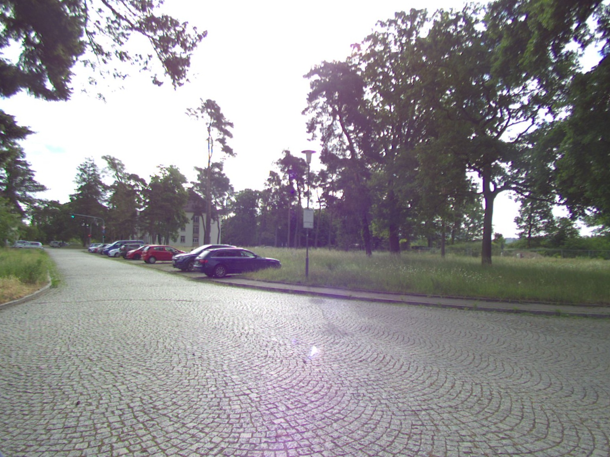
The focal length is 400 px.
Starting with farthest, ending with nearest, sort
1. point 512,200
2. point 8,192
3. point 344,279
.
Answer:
point 8,192, point 512,200, point 344,279

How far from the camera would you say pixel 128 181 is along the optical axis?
7263 centimetres

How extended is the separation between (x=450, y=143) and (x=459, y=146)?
309 centimetres

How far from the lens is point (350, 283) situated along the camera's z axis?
14.9 meters

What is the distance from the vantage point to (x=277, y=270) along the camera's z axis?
719 inches

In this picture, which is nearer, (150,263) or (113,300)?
(113,300)

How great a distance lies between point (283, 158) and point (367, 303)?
226 ft

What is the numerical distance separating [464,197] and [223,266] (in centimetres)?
1890

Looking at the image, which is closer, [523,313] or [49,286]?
[523,313]

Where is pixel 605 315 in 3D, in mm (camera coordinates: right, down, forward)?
(7693, 2164, 10596)

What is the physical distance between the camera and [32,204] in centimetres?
7751

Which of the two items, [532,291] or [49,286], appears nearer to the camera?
[532,291]

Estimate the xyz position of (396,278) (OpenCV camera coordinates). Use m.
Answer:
(3.40, 1.81, 15.11)

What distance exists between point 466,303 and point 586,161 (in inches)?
196

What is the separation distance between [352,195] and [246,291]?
26164 millimetres

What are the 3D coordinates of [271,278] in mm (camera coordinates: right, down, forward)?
(-1446, 2118, 17291)

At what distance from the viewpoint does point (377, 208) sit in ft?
149

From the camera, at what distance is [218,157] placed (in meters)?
57.1

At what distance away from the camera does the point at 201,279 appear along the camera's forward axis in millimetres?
19392

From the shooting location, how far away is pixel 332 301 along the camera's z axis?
12.0m

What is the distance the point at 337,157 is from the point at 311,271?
73.3 feet

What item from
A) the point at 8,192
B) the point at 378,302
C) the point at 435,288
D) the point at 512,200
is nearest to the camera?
the point at 378,302

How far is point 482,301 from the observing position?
492 inches
